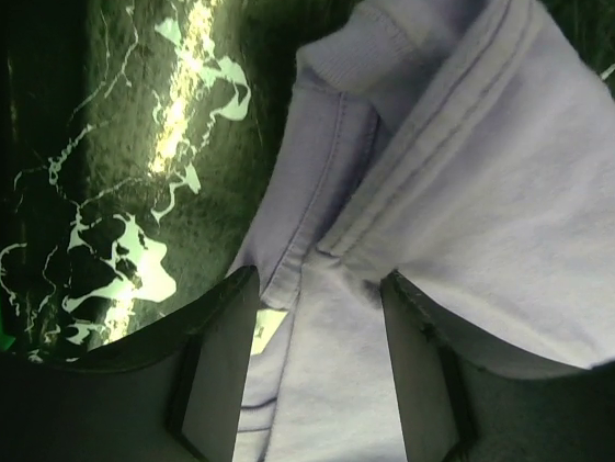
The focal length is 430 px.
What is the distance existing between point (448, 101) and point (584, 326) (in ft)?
0.349

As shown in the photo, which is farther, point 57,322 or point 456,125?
point 57,322

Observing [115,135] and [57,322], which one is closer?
[115,135]

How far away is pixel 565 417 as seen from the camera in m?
0.043

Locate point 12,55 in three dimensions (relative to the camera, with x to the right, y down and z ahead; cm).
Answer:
(-7.9, -4.7, 11.5)

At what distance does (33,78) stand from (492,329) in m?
0.168

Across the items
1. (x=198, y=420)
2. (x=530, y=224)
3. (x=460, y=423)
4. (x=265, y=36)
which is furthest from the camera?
(x=530, y=224)

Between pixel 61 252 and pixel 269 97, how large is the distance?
0.315 ft

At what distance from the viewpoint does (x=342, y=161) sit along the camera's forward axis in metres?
0.125

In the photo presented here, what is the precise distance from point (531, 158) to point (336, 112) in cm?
5.6

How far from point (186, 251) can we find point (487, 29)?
115 mm

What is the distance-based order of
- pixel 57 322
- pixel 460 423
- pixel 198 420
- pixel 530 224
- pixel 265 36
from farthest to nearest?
pixel 57 322
pixel 530 224
pixel 265 36
pixel 198 420
pixel 460 423

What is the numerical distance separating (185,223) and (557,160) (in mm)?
116

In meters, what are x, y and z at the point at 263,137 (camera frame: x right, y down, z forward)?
(-0.013, -0.027, 0.126)

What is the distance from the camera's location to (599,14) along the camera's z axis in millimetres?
102

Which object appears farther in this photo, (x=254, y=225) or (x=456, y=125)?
(x=254, y=225)

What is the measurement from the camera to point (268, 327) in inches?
6.40

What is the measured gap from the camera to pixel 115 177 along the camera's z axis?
0.136 metres

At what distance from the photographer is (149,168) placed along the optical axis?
0.133m

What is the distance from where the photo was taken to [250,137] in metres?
0.126

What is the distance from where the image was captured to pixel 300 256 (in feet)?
0.465

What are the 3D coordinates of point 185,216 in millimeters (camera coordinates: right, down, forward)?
(-40, -5, 143)

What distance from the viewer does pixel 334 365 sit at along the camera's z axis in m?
0.174
